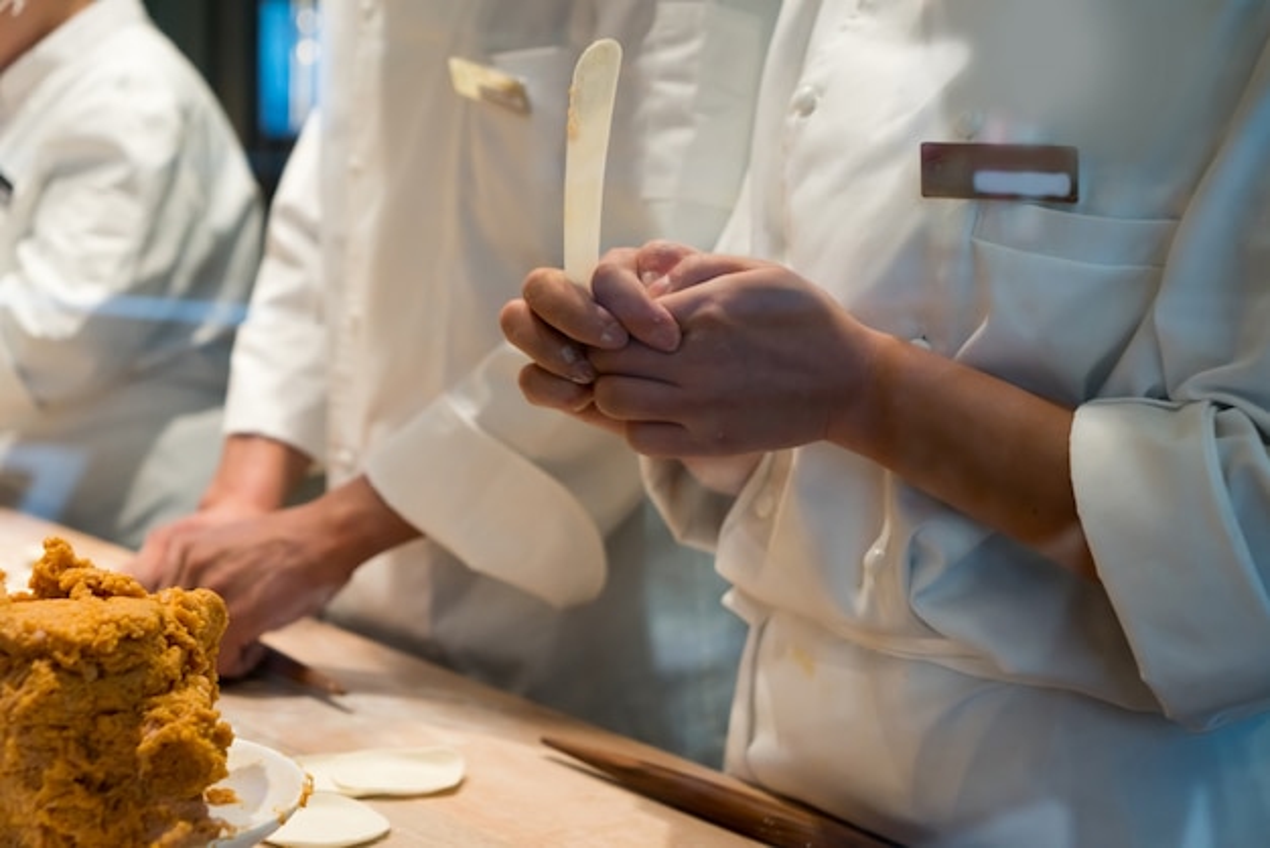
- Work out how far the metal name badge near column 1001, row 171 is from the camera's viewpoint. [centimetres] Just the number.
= 118.5
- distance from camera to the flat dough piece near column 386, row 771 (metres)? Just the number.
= 1.316
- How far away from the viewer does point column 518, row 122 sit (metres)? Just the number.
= 1.499
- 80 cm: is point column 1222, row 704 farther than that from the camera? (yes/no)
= yes
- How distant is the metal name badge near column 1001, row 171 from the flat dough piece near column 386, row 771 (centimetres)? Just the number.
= 44.9
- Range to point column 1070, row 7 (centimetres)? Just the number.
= 117.3
